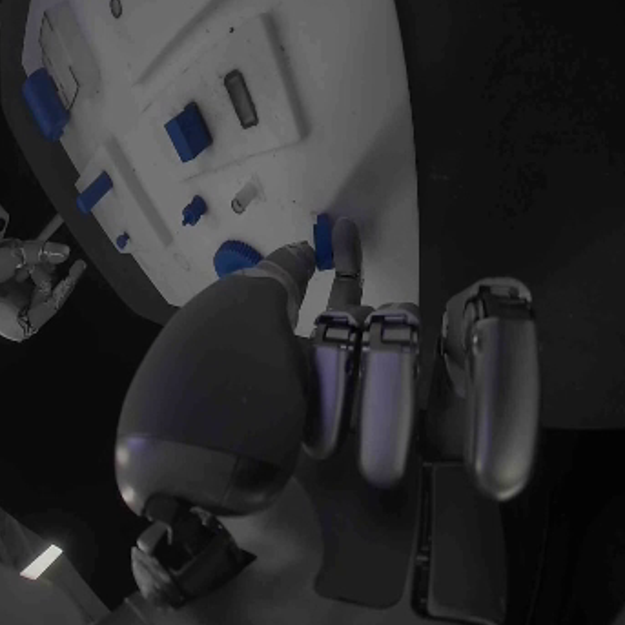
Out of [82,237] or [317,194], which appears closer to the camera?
[317,194]

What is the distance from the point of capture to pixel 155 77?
10.3 centimetres

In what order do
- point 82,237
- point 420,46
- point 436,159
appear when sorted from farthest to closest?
1. point 82,237
2. point 436,159
3. point 420,46

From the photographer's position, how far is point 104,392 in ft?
2.945

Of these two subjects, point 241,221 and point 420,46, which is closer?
point 420,46

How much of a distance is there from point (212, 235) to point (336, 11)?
0.161 metres

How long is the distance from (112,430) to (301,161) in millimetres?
1391

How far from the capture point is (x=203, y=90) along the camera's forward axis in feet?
0.316

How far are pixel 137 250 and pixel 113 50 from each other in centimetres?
19.0

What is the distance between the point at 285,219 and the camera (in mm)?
148

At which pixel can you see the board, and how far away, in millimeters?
[316, 8], 66 millimeters

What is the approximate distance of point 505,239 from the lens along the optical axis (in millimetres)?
108

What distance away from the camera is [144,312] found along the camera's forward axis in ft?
1.583

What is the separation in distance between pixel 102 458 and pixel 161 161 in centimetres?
138.8

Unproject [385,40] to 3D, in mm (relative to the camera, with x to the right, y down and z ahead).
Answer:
(30, -81, 69)

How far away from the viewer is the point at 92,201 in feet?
0.516

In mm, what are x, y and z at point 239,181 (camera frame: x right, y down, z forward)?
(-45, -65, 141)

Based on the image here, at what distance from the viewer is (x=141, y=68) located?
0.306 feet
